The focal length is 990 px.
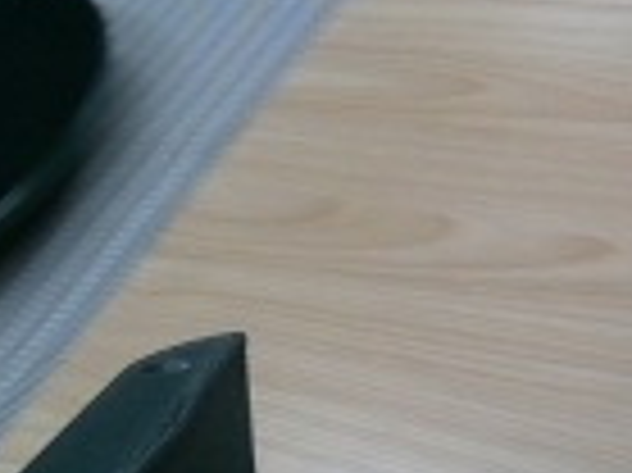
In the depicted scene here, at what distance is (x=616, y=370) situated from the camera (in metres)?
0.23

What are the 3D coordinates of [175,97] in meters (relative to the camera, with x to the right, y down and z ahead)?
(-0.051, -0.051, 0.397)

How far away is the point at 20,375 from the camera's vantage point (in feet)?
1.04

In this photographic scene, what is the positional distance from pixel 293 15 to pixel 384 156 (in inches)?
4.21

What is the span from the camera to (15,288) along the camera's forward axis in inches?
13.74

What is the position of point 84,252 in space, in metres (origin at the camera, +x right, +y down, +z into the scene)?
(-0.075, 0.006, 0.350)

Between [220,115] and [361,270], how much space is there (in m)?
0.11

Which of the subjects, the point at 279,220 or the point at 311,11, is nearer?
the point at 279,220

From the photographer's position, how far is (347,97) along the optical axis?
358 mm

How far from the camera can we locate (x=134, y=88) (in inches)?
16.28

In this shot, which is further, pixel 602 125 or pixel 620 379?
pixel 602 125

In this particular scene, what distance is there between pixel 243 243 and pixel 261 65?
9.7 centimetres

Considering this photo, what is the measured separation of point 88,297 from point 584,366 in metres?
0.17

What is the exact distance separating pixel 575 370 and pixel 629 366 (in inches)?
0.54

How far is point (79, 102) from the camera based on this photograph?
36.6 cm

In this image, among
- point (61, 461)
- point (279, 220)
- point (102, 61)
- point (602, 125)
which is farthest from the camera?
point (102, 61)

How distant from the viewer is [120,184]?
370mm

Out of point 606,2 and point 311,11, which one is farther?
point 311,11

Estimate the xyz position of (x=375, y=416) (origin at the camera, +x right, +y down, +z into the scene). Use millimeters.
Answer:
(16, 46, 255)

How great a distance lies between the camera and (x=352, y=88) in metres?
0.36

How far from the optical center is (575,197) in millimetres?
283

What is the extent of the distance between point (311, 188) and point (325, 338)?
6.6cm

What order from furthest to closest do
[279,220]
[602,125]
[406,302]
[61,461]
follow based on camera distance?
1. [279,220]
2. [602,125]
3. [406,302]
4. [61,461]
